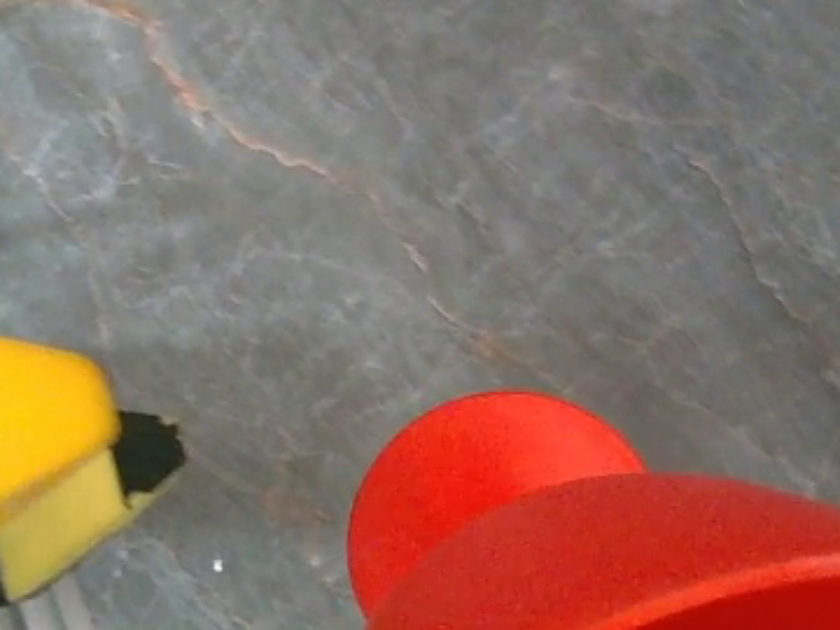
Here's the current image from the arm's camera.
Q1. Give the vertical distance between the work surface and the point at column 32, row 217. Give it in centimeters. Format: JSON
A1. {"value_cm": 0.0}

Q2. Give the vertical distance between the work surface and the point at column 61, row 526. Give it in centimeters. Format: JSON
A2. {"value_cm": 11.7}

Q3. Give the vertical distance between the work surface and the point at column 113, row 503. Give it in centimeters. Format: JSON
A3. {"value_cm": 11.4}

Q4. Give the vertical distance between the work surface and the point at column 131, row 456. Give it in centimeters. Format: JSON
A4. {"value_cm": 11.4}

